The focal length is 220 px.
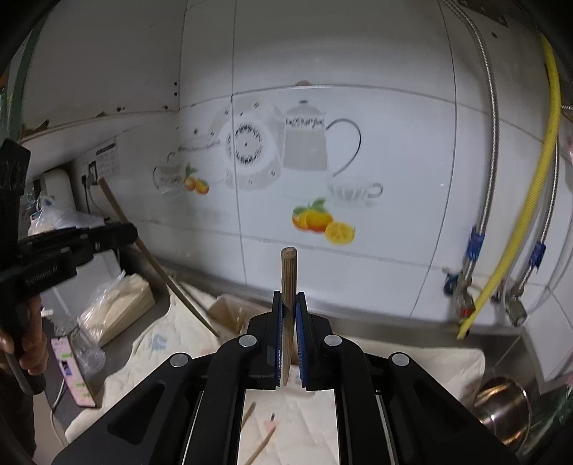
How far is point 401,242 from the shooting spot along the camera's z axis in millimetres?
296

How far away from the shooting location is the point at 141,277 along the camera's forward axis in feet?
1.754

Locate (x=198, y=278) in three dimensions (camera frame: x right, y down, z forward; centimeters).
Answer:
(-19.6, 7.9, 46.4)

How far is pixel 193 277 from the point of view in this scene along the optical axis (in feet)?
1.535

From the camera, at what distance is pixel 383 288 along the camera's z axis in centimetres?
34.0

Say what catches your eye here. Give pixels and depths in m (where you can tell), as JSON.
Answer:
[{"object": "plastic bag", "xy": [118, 304], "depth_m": 0.440}, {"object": "steel cup", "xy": [501, 411]}, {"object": "cardboard box", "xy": [229, 311], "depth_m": 0.367}, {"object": "white cloth", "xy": [444, 370], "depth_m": 0.298}, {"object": "phone", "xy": [72, 372]}]

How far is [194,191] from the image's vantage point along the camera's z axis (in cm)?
39.3

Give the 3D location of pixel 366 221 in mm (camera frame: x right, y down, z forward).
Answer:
(117, -31, 304)

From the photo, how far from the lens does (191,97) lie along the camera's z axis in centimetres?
30.7

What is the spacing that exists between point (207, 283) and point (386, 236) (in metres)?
0.365

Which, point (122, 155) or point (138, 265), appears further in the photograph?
point (138, 265)

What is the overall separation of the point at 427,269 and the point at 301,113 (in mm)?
301

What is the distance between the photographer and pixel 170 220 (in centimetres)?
45.6

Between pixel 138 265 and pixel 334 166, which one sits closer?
pixel 334 166

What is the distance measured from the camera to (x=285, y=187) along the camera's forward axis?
1.073ft

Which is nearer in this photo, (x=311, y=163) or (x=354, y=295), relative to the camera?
(x=311, y=163)

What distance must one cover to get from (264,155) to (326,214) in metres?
0.128

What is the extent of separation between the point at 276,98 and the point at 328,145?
104 mm
